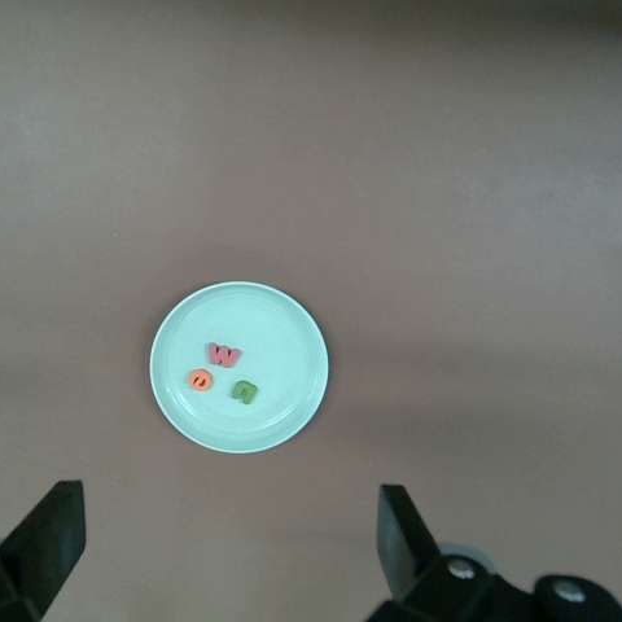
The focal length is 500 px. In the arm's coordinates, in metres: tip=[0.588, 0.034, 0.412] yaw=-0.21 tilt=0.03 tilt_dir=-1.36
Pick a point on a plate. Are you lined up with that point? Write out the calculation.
Plate: pixel (246, 333)
Spot straight below the gripper: (251, 313)
Gap right in the picture ≈ -0.005 m
Gap up in the picture ≈ -0.023 m
Picture right, in the arm's axes = (cos(yaw), sin(yaw)) = (cos(-0.21), sin(-0.21)) = (0.978, -0.208)
Picture up, in the arm's axes = (-sin(yaw), cos(yaw)) = (0.208, 0.978)
Move = gap right * picture right + gap up * picture up = -0.005 * (0.978, -0.208) + (-0.023) * (0.208, 0.978) = (-0.010, -0.021) m
Goal = tip + move = (0.588, 0.034) + (-0.010, -0.021) = (0.578, 0.013) m
Distance to move = sqrt((-0.010)^2 + (-0.021)^2) = 0.023 m
Lined up (within 0.02 m)? 0.023 >= 0.02, so no
